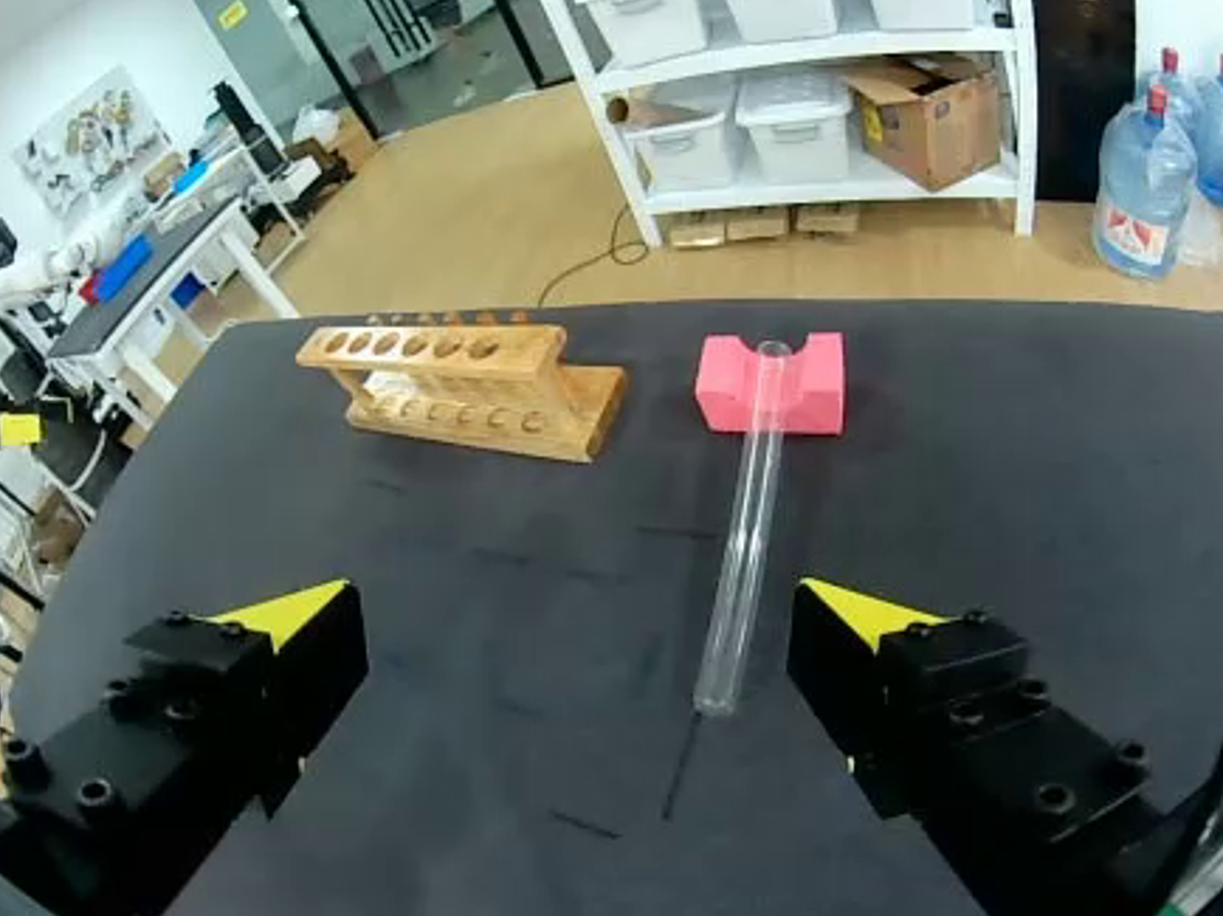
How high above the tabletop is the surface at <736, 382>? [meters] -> 0.033
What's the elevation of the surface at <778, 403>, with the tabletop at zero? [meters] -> 0.029
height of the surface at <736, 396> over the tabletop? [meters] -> 0.031
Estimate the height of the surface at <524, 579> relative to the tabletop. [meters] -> 0.000
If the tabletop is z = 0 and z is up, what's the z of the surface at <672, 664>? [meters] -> 0.000
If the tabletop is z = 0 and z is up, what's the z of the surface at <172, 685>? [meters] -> 0.237
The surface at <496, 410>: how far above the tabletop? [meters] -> 0.016
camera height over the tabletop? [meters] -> 0.280
